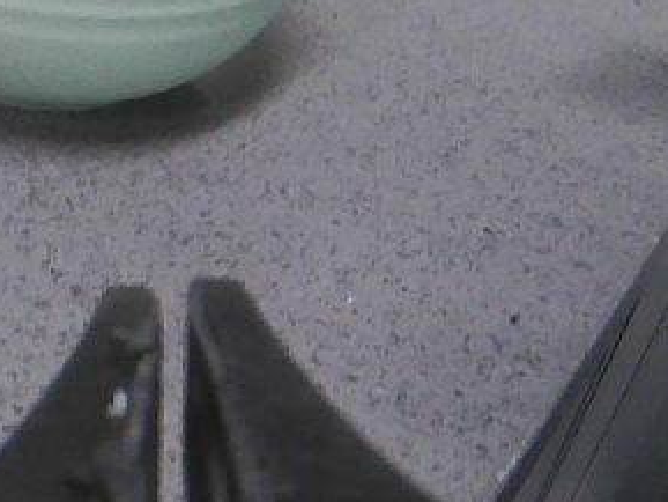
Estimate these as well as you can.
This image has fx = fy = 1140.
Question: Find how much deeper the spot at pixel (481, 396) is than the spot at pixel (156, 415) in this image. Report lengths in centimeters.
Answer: 24.2

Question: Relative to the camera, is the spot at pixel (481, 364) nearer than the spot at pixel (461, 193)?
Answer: Yes.

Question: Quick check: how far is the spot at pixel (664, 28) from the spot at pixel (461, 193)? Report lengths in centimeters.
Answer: 23.0

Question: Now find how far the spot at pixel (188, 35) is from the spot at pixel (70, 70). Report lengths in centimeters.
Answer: 3.8

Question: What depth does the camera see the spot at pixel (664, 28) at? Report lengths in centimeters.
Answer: 58.6

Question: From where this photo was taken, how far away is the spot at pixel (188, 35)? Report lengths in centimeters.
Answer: 34.1

